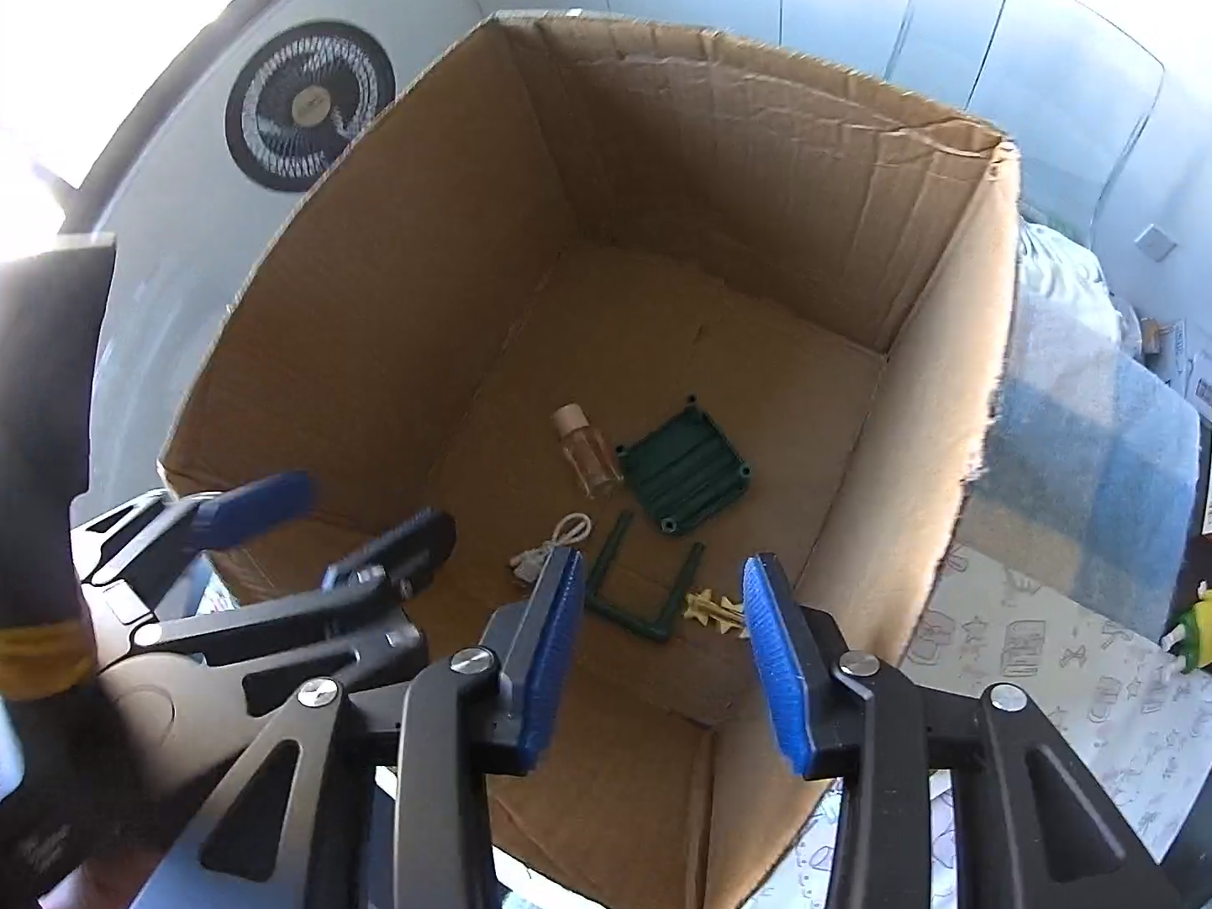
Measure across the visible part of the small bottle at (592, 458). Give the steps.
Physical size ≈ 6.3 cm
Endpoints: (565, 405), (609, 492)
Apparent size = sqrt((609 - 565)^2 + (492 - 405)^2) = 97 px
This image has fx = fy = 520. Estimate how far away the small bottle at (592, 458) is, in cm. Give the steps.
Depth = focal length * physical size / apparent size = 520 * 6.3 / 97 = 33.8 cm
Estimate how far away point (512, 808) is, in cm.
11.6
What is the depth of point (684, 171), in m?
0.286
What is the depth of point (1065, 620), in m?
0.277
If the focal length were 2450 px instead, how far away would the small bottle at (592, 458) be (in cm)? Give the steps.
Depth = focal length * physical size / apparent size = 2450 * 6.3 / 97 = 159.1 cm
